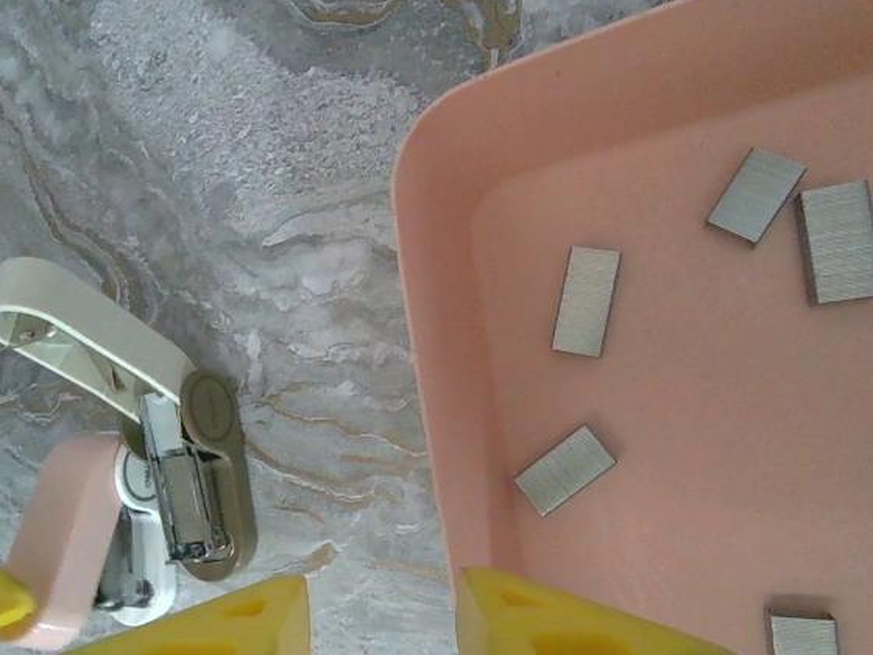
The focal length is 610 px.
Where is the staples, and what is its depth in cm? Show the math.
Position in the image: (588, 301)
Edges: (575, 353), (596, 250)
Size in pixels = √((596 - 575)² + (353 - 250)²) = 105 px
Physical size ≈ 2.6 cm
Depth = focal length · physical size / size in pixels = 610 · 2.6 / 105 = 15.1 cm
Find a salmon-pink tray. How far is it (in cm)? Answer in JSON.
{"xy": [437, 339], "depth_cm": 13.6}
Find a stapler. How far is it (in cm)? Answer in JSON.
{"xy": [172, 448], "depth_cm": 18.6}
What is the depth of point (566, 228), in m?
0.160
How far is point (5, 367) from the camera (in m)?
0.243
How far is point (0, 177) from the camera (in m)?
0.248
